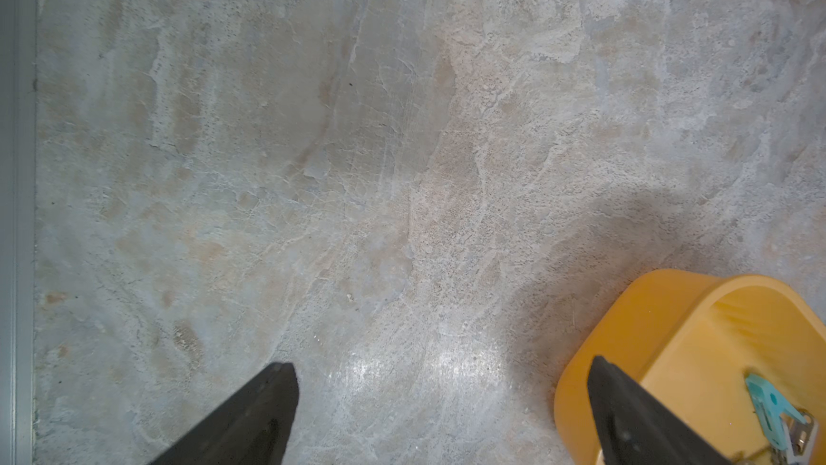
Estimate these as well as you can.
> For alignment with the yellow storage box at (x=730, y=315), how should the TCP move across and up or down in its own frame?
The alignment correction needed for the yellow storage box at (x=730, y=315) in the gripper's own frame is 20.3 centimeters to the right and 8.8 centimeters down.
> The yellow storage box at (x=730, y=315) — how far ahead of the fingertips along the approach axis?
The remaining forward travel before the fingers are even with the yellow storage box at (x=730, y=315) is 10.2 centimeters.
